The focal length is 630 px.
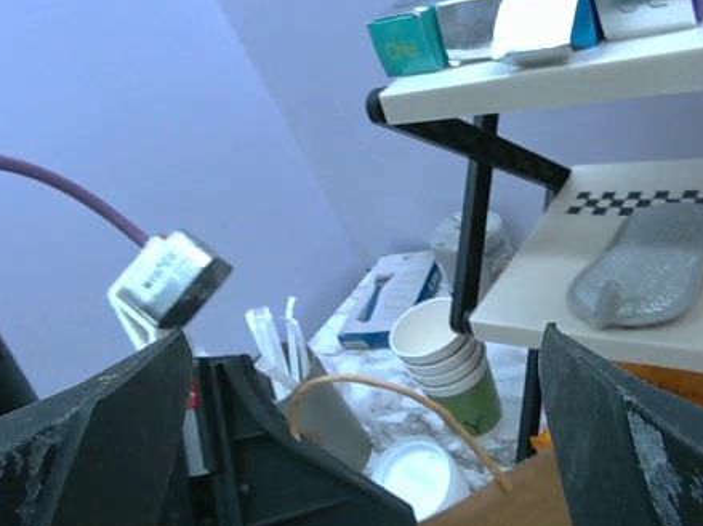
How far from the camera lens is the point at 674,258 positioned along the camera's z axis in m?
0.44

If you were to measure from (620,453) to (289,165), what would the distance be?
0.96m

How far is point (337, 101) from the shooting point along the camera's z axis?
0.94 meters

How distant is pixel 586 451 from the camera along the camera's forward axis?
0.378 feet

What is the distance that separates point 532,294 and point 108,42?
63.0 centimetres

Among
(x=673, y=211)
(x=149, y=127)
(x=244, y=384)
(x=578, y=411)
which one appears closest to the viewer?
(x=578, y=411)

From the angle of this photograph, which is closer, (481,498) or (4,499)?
(4,499)

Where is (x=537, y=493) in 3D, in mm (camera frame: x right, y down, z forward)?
(88, 109, 291)

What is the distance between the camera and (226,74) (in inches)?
37.00

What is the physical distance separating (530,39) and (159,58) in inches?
26.16

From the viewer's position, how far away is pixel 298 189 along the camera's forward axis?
1043mm

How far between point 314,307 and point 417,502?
0.49 meters

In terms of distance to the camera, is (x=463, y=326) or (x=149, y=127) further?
(x=149, y=127)

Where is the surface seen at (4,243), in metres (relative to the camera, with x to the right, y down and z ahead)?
(-0.396, -0.022, 0.737)

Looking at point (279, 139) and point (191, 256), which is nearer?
point (191, 256)

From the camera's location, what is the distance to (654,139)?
68.8 cm

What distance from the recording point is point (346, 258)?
1126 mm

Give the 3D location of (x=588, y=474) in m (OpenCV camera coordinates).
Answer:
(0.044, 0.040, 0.114)

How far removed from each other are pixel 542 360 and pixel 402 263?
34.54 inches

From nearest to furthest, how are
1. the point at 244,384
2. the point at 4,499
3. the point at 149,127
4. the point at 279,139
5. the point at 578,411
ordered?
the point at 4,499 < the point at 578,411 < the point at 244,384 < the point at 149,127 < the point at 279,139

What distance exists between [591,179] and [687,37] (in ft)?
1.09

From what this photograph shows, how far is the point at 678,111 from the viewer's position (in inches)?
25.81

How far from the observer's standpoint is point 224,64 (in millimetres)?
940
